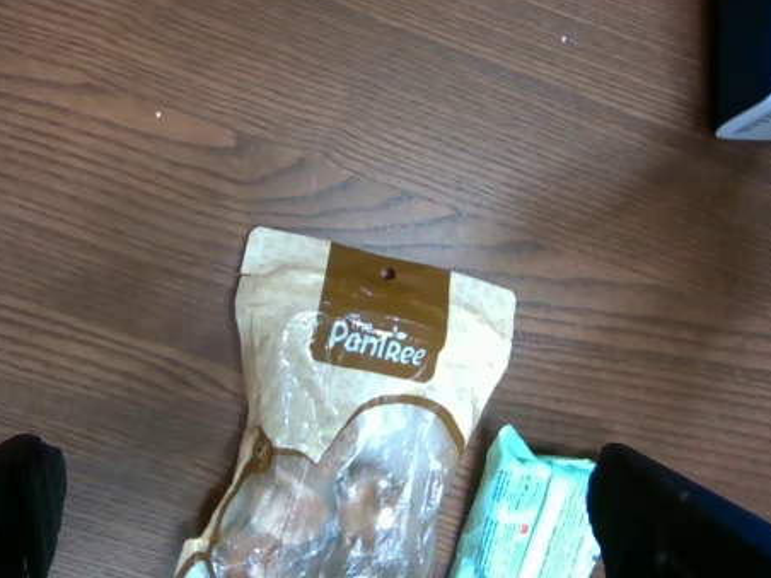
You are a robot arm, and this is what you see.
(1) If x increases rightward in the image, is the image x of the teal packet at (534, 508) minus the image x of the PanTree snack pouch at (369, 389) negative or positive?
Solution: positive
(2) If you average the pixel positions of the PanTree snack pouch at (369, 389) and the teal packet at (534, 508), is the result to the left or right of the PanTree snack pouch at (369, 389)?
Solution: right
